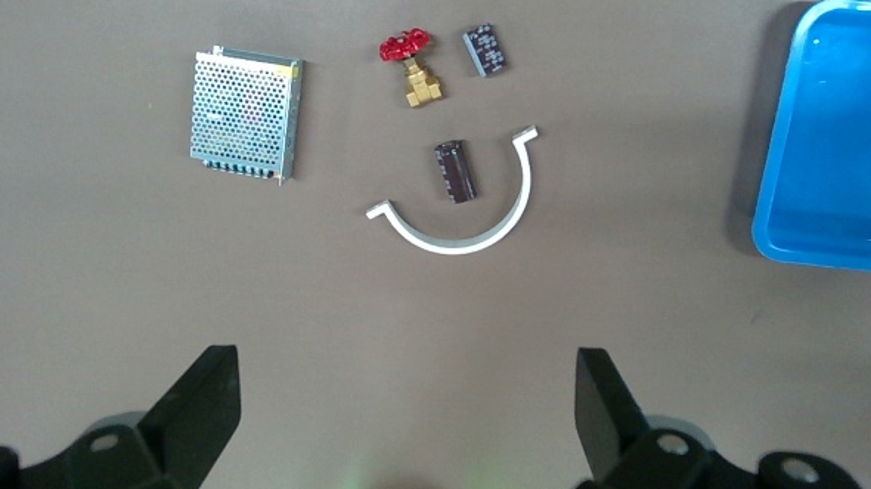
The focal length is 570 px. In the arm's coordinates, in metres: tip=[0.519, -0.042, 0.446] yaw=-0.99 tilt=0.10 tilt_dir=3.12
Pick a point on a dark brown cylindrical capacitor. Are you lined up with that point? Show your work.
Dark brown cylindrical capacitor: at (449, 152)
Spot straight below the gripper: (456, 152)
Gap right in the picture ≈ -0.008 m
Gap up in the picture ≈ -0.001 m
Picture right, in the arm's axes = (cos(yaw), sin(yaw)) = (cos(-0.99), sin(-0.99)) = (0.549, -0.836)
Picture up, in the arm's axes = (-sin(yaw), cos(yaw)) = (0.836, 0.549)
Move = gap right × picture right + gap up × picture up = -0.008 × (0.549, -0.836) + (-0.001) × (0.836, 0.549) = (-0.005, 0.006) m
Goal = tip + move = (0.519, -0.042) + (-0.005, 0.006) = (0.514, -0.036) m
Distance to move = √((-0.005)² + 0.006²) = 0.008 m
Lined up (within 0.02 m)? 0.008 < 0.02, so yes
